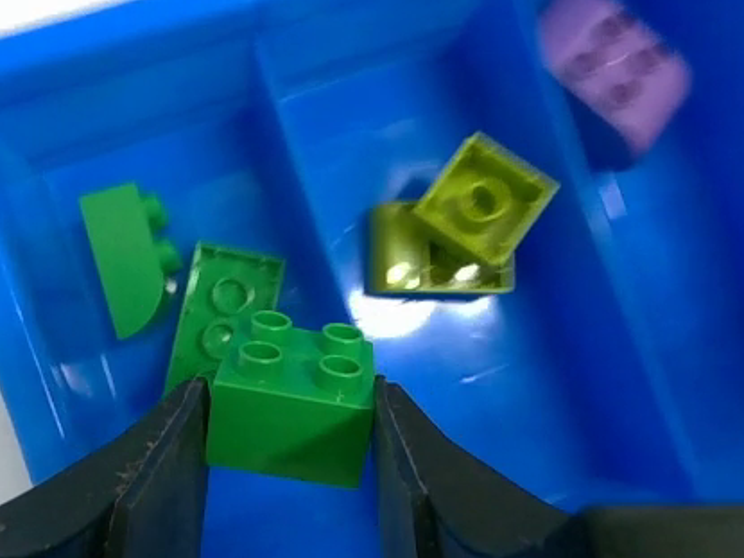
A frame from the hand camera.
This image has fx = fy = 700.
Which way does the green brick at [293, 390] have to go in the picture to reach the purple lego at [612, 61]? Up or down? up
Does moving the green brick at [293, 390] to where the purple lego at [612, 61] is mean moving it farther from the camera or closer to the camera? farther
In terms of the image's left and right, which way does the purple lego at [612, 61] go to reach the green brick at [293, 390]? left
